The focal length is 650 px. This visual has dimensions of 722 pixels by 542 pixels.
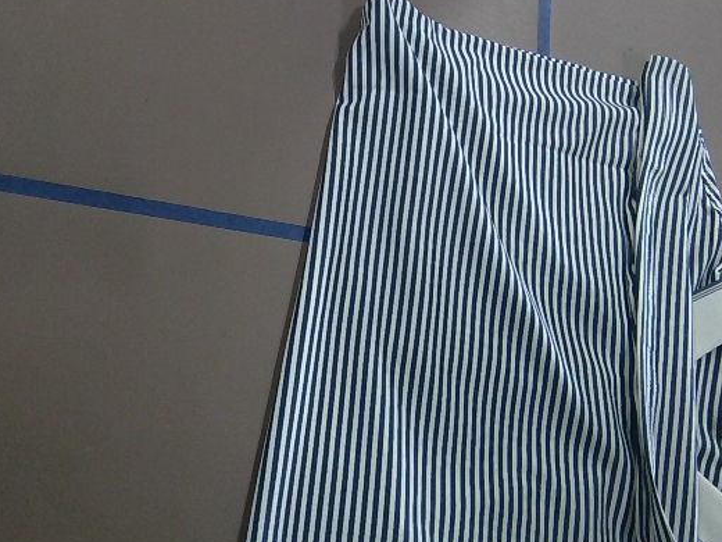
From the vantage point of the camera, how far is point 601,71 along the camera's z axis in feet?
1.583

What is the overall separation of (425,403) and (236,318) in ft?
0.412

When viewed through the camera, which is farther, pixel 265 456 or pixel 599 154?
pixel 599 154

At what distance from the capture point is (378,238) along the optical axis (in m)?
0.410

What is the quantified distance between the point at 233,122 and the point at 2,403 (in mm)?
205

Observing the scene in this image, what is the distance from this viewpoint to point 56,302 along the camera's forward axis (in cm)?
35.4

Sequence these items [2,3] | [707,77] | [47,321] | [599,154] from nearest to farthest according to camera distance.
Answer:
[47,321] < [2,3] < [599,154] < [707,77]

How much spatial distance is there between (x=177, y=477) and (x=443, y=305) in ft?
0.612

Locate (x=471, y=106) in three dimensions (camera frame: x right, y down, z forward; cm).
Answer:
(7.5, -11.2, 43.7)

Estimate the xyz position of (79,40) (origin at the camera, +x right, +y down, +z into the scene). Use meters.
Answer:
(-0.170, -0.139, 0.382)

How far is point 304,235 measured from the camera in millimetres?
399

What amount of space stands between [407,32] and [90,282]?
0.258 m

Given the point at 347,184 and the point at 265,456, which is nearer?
the point at 265,456

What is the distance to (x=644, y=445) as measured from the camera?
0.419 m

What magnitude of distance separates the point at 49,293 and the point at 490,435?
27.3 cm

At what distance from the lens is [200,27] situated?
1.326 ft

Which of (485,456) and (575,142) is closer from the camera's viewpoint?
(485,456)

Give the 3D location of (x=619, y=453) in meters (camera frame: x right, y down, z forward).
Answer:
(0.164, 0.116, 0.417)

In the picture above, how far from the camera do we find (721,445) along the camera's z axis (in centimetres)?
44.4

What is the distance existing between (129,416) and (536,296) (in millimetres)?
263

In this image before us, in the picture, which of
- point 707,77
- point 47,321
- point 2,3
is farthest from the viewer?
point 707,77

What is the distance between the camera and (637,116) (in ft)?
1.554

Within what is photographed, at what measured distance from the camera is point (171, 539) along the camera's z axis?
0.349 meters
